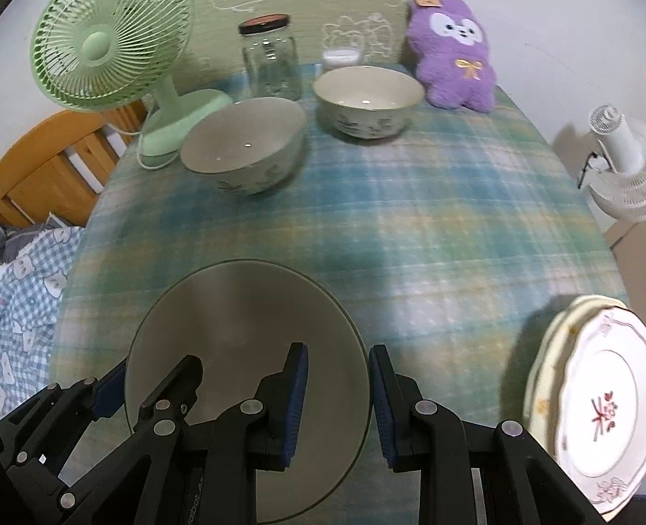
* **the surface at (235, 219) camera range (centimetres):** 27.7
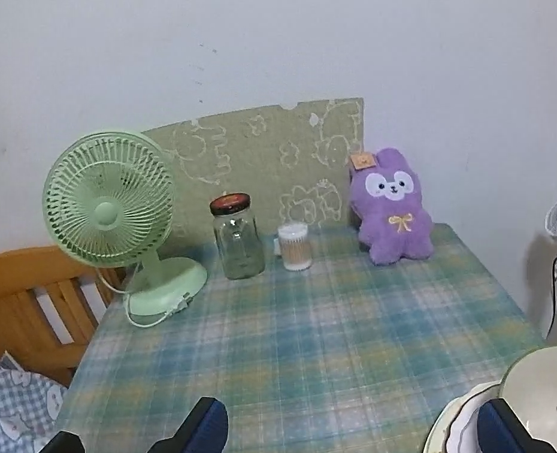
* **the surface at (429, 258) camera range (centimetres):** 62.7
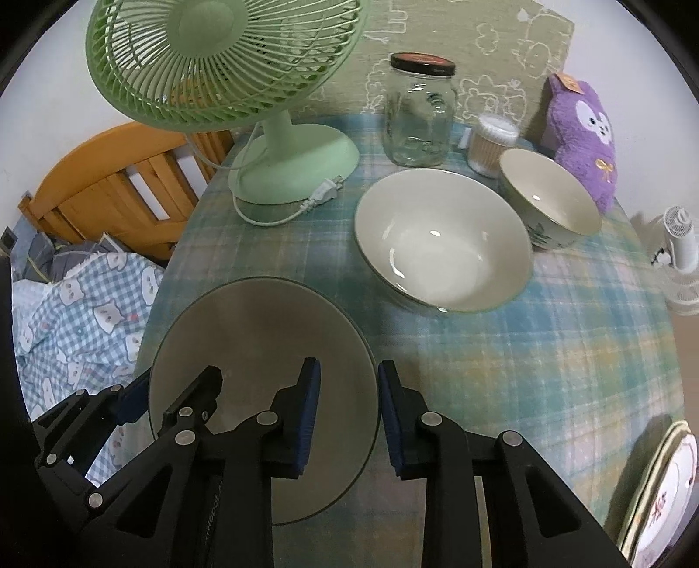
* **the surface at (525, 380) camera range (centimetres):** 17.7
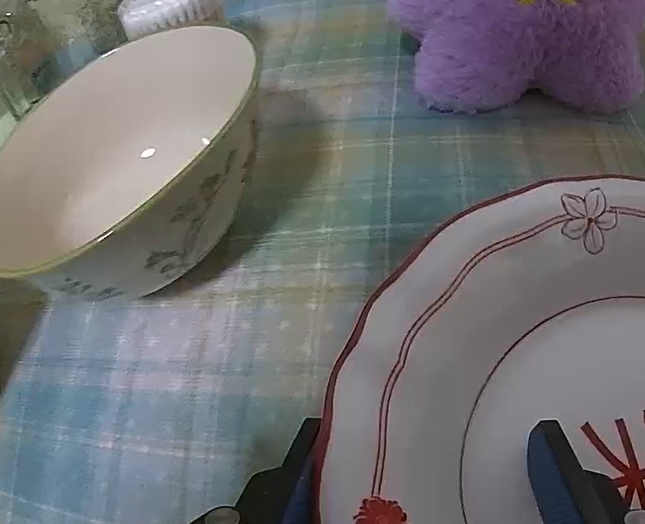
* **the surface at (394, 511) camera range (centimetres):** 9.2
